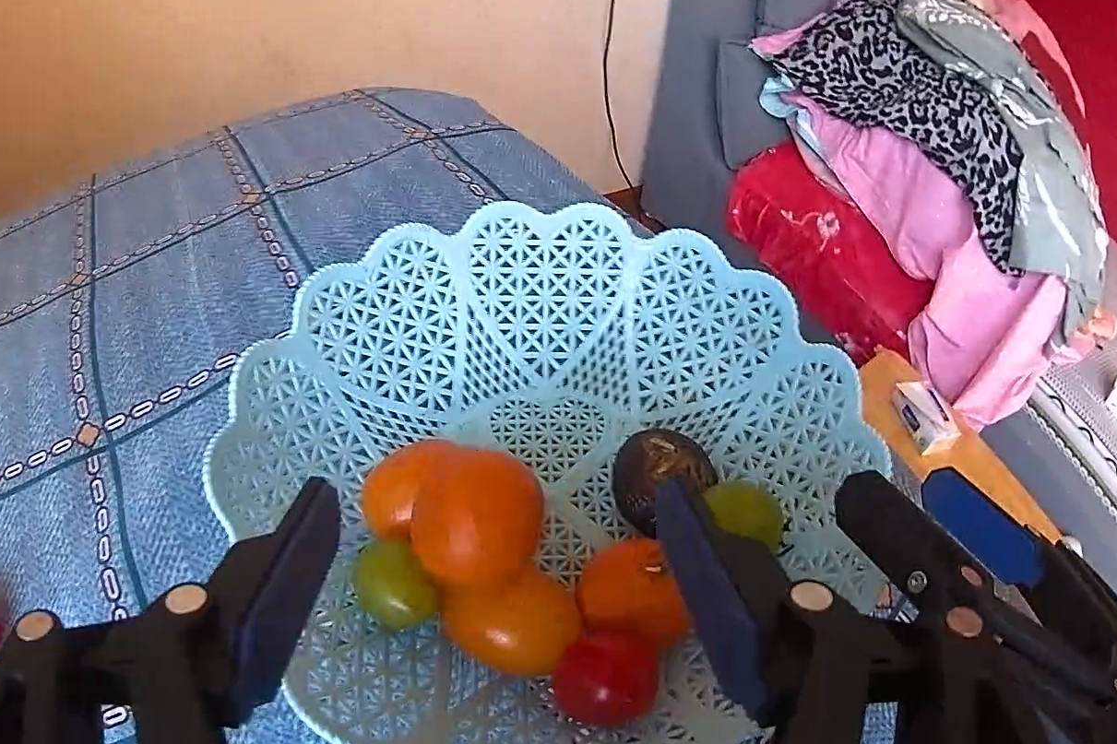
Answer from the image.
(1) Listing the red tomato near (604, 681) and the green tomato near (394, 590) by position from left to right, someone accidentally reversed the order. Which ended up first, the red tomato near (604, 681) or the green tomato near (394, 590)?
Solution: the red tomato
(2) If the green tomato near (394, 590) tows the red tomato near (604, 681) behind it, which way is the pair heading in the image, right or left?
Solution: left
